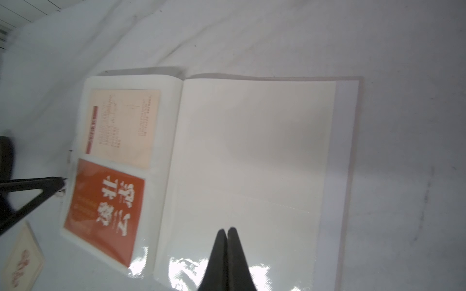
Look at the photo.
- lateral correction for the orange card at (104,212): Left.
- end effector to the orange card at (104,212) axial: 93 mm.
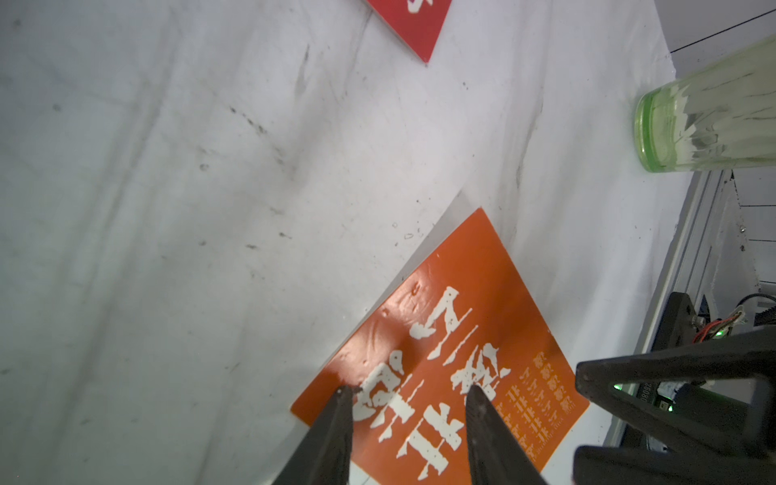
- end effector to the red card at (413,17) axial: 62 mm.
